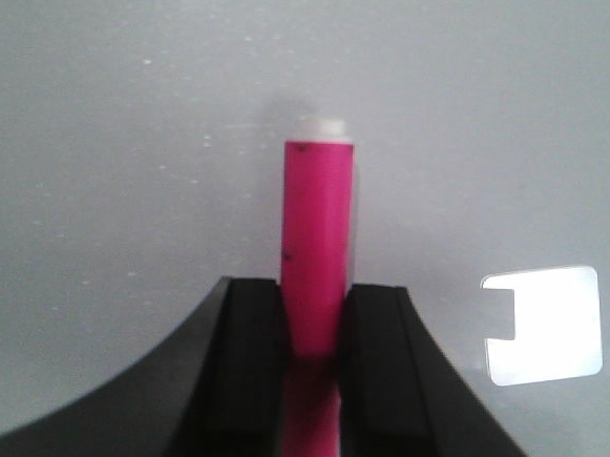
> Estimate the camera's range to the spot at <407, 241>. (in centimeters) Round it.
15
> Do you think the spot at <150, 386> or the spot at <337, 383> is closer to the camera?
spot at <150, 386>
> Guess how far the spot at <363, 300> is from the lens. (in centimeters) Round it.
11
